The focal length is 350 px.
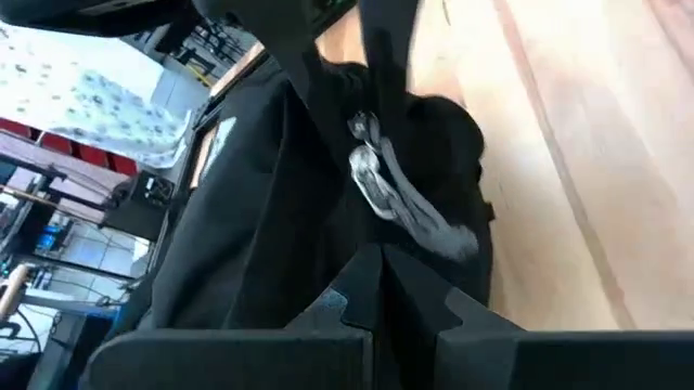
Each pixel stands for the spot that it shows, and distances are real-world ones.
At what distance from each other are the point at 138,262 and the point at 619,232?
336.7cm

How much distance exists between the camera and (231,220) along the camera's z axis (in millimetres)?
140

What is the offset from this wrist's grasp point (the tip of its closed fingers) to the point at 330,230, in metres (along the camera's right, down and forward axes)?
(-0.018, -0.007, 0.026)

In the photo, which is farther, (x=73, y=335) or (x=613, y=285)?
(x=73, y=335)

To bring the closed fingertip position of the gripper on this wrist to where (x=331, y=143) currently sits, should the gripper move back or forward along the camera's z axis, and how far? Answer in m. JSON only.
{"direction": "forward", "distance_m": 0.024}

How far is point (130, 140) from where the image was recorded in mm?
3534

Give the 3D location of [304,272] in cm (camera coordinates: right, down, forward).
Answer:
(-1.7, 2.7, 12.8)

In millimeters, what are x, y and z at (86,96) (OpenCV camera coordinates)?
(-2551, -982, 3360)

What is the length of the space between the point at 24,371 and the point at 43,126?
6.766 ft

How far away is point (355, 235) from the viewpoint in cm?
13.1

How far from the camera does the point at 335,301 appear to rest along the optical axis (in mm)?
68

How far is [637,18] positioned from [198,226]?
29.3 centimetres

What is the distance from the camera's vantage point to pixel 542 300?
0.197 meters

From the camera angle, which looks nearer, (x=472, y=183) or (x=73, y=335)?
(x=472, y=183)

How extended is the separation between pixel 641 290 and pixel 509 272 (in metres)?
0.064

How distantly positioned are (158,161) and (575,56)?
4.045 metres

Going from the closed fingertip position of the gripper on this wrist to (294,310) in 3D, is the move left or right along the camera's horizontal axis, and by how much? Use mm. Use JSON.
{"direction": "left", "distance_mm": 29}

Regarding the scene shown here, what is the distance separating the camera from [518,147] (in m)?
0.247

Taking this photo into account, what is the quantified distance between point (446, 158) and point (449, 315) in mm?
101

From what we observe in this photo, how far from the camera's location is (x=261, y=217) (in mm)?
131

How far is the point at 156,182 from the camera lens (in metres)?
2.414

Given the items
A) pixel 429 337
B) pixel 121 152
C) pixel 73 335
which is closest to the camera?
pixel 429 337

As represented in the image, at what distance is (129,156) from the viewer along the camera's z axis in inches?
137.03

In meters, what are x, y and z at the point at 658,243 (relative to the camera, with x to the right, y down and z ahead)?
(0.154, 0.022, 0.172)

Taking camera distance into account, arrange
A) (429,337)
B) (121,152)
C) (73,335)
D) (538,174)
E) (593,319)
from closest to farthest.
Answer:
(429,337) → (593,319) → (538,174) → (73,335) → (121,152)

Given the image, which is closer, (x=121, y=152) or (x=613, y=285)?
(x=613, y=285)

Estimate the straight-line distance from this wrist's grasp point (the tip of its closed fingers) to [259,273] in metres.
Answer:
0.043
